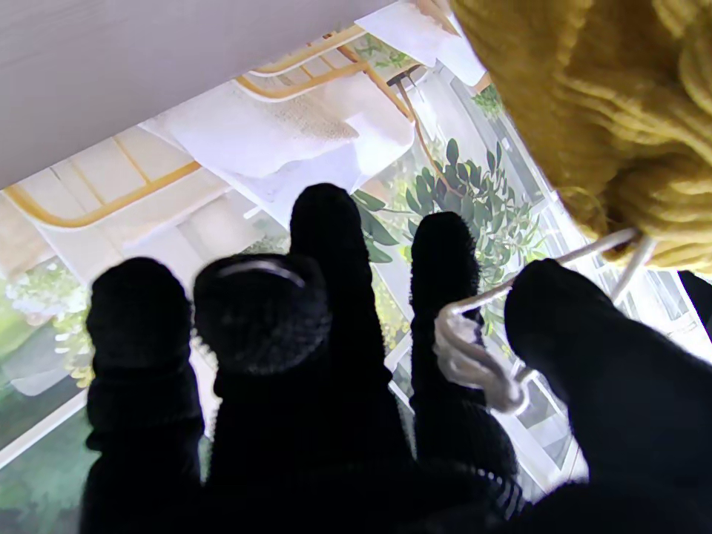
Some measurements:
<question>Need to know how much deeper pixel <270, 72> is than pixel <34, 369>.</question>
<answer>approximately 18.7cm</answer>
<question>What's the range from the camera to pixel <268, 216>?</question>
<answer>approximately 51.7cm</answer>
<question>Can you tell how far pixel <42, 377> is from the camera?</question>
<answer>approximately 36.4cm</answer>
<question>Out of pixel <9, 395> and pixel <144, 210>, which one is the farther away?</question>
<answer>pixel <144, 210></answer>
<question>For the log: distance between pixel <144, 210> and pixel <72, 99>?</question>
<answer>approximately 15.1cm</answer>
